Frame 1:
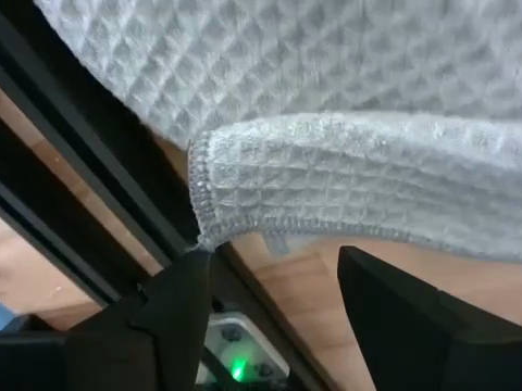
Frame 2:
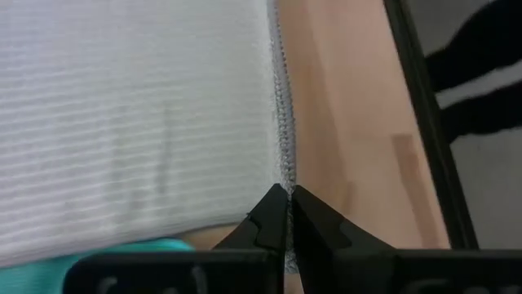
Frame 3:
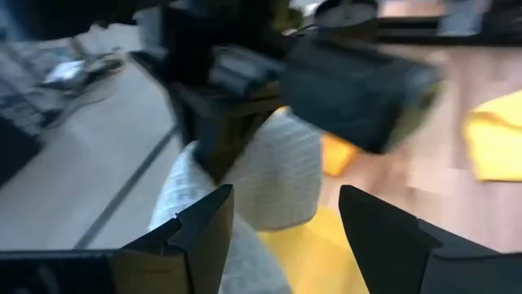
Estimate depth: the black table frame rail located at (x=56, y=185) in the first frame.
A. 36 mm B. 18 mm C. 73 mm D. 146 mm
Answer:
D.
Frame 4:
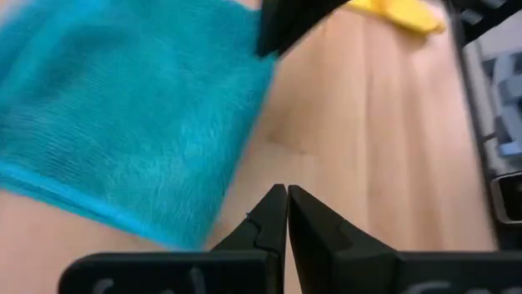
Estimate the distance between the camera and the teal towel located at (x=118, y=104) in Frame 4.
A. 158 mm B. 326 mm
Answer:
A.
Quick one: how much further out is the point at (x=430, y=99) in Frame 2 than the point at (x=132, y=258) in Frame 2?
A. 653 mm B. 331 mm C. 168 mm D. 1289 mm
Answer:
C.
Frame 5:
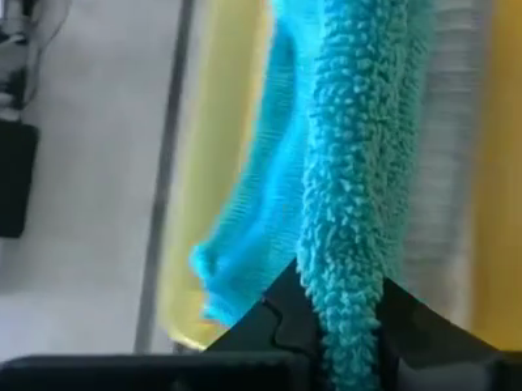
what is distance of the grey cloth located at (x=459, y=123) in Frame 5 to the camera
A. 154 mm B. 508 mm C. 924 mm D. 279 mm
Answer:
A.
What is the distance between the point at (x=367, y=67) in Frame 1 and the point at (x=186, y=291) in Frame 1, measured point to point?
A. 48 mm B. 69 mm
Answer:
B.
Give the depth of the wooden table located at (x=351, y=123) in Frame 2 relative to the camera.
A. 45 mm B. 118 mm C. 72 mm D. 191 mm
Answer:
D.
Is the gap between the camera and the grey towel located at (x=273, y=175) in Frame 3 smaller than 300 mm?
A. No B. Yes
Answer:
B.
